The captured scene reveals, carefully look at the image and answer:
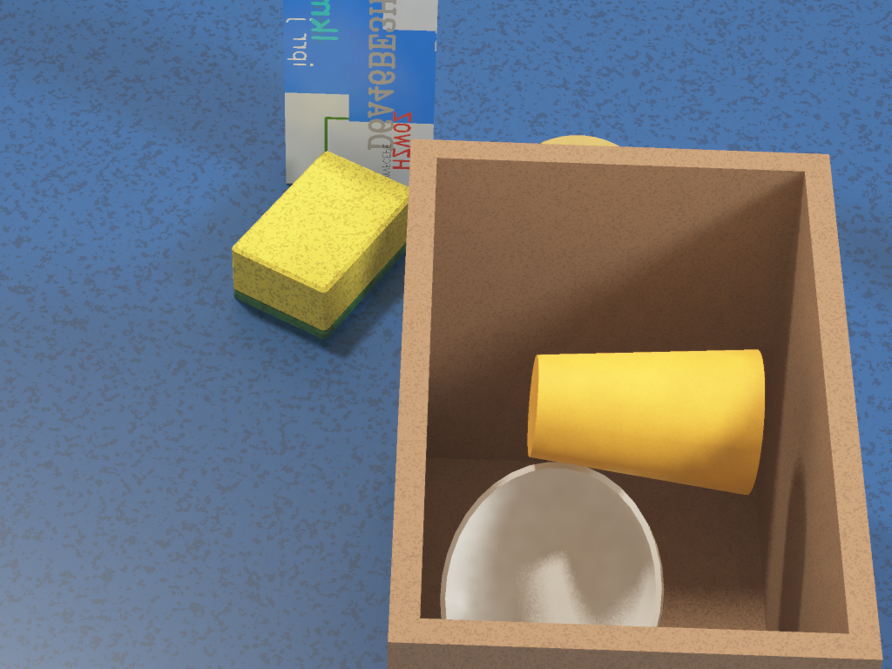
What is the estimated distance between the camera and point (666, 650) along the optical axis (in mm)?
1124

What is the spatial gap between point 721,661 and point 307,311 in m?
0.47

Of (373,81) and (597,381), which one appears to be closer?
(597,381)

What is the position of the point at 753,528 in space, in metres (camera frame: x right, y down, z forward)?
(0.161, 0.101, 1.451)

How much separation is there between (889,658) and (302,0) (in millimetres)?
475

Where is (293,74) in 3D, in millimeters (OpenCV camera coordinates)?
(-86, -146, 1562)

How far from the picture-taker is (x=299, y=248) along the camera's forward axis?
153.1 cm

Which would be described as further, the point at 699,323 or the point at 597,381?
the point at 699,323

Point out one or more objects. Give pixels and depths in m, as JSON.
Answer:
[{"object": "sponge", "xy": [322, 245], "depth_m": 1.533}, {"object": "cup", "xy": [652, 415], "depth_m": 1.255}]

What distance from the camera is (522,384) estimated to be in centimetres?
143.5

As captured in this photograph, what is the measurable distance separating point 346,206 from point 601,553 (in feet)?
1.10

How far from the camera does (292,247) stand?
1531 millimetres

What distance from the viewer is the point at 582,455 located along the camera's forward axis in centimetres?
126.6

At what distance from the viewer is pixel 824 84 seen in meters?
1.70

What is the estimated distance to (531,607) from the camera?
1318mm

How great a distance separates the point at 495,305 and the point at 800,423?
0.581ft

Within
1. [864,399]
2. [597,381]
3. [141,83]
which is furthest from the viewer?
[141,83]

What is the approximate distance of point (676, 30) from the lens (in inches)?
68.10
